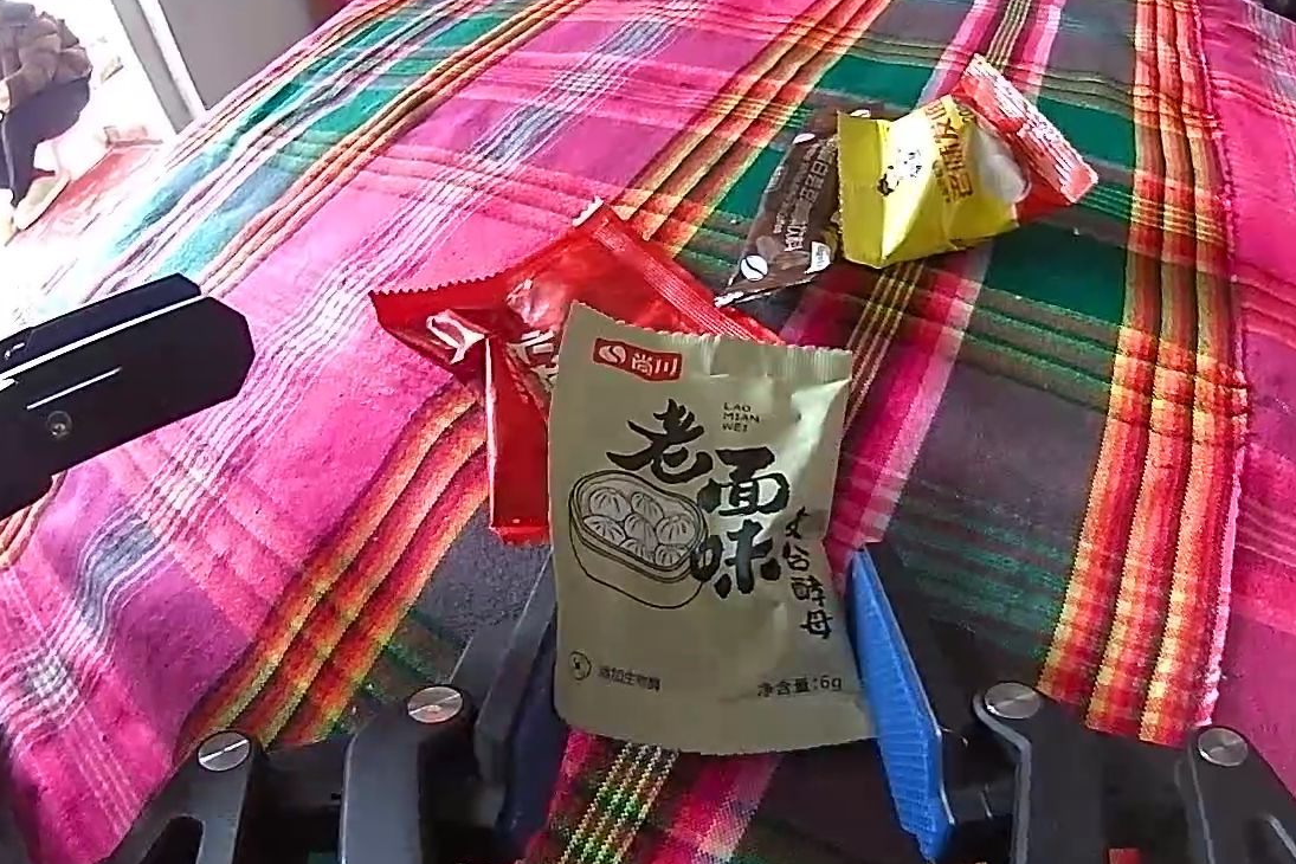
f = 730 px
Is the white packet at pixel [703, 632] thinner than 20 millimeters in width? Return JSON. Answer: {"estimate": false}
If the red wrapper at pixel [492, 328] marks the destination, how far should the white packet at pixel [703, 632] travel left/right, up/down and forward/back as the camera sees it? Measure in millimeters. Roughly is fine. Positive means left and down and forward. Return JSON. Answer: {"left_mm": 48, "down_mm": -51, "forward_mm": 52}
